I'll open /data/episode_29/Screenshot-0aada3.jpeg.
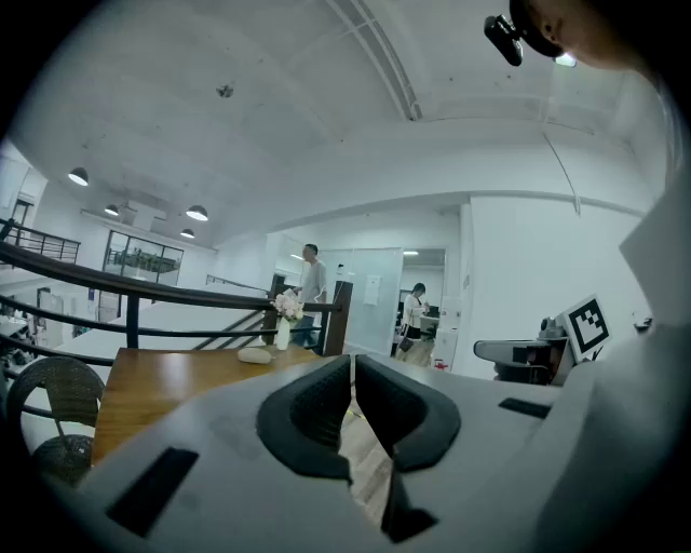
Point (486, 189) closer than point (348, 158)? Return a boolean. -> true
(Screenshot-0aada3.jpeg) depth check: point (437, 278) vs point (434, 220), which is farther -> point (437, 278)
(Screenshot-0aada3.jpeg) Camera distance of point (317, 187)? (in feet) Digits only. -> 7.3
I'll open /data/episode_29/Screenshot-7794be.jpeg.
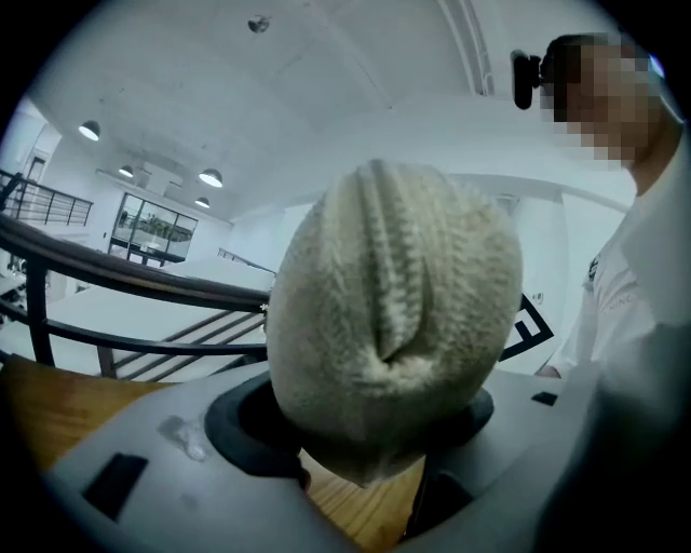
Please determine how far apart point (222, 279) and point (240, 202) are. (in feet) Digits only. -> 13.4
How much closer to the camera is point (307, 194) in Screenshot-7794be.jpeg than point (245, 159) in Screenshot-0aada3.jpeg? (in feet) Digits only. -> 1.6
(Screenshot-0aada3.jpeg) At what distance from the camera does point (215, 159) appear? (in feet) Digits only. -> 7.7
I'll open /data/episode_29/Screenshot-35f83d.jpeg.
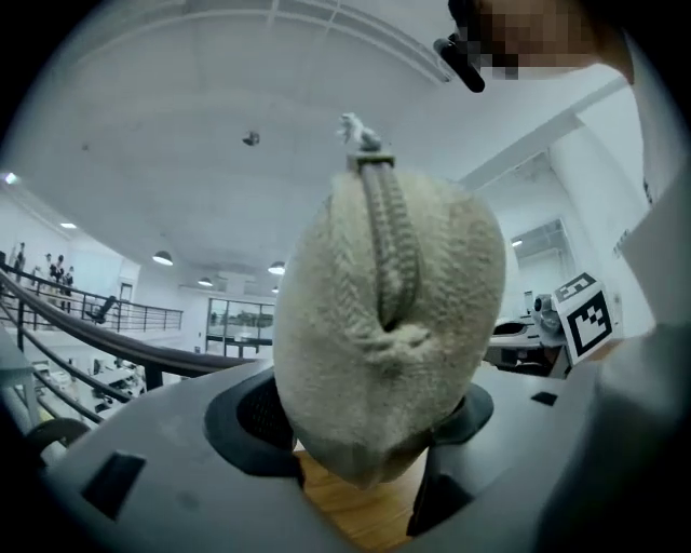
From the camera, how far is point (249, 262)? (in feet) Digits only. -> 16.3
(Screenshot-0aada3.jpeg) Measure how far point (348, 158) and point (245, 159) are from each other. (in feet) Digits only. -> 7.3
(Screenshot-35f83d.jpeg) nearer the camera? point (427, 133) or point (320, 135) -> point (427, 133)
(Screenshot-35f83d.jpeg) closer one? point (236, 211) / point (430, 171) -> point (430, 171)
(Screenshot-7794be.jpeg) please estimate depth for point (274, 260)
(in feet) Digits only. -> 9.0
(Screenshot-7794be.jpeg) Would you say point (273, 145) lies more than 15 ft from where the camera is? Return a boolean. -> false
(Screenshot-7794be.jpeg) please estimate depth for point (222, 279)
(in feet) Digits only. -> 4.9
